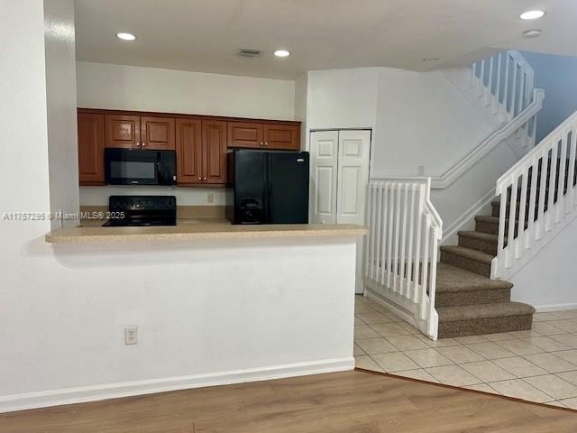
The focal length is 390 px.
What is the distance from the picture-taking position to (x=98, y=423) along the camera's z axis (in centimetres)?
204

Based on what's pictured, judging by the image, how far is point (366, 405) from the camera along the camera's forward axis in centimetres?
227

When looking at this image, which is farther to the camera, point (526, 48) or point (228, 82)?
point (228, 82)

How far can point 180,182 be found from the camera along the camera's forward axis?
4.16 m

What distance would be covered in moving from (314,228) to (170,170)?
218 centimetres

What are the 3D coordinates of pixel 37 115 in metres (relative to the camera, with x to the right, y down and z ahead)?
(-1.32, -0.53, 2.05)

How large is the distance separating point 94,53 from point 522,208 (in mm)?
4364

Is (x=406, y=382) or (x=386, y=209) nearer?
(x=406, y=382)

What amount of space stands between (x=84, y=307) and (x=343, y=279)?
5.16 feet

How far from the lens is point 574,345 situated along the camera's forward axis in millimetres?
3160

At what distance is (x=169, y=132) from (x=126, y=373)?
2.56m

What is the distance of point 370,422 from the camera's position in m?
2.12

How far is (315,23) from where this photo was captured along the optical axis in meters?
2.97

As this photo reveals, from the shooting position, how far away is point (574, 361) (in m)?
2.88

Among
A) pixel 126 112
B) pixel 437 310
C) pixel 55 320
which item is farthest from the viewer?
pixel 126 112

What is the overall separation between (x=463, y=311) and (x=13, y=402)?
3.25 metres

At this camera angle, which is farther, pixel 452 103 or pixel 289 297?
pixel 452 103

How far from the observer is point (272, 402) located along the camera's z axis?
2.27 metres

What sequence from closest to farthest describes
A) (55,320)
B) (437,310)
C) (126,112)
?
(55,320), (437,310), (126,112)

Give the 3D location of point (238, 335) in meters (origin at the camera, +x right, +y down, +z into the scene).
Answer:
(-0.31, 0.74, 2.45)

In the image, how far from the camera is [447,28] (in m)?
3.07

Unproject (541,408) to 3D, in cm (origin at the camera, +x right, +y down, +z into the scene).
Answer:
(147, 111, 228)

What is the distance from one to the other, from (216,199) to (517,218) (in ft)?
11.0
